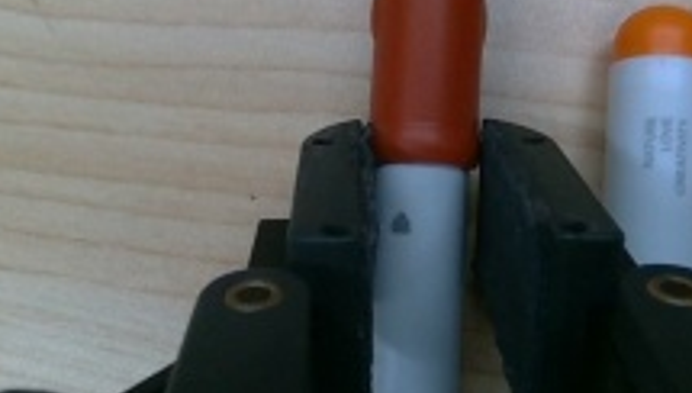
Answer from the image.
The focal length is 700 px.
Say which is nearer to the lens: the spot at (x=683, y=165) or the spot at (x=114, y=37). the spot at (x=683, y=165)
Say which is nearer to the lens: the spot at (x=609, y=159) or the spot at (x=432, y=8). the spot at (x=432, y=8)
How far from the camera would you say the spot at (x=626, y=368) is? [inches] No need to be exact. 3 inches
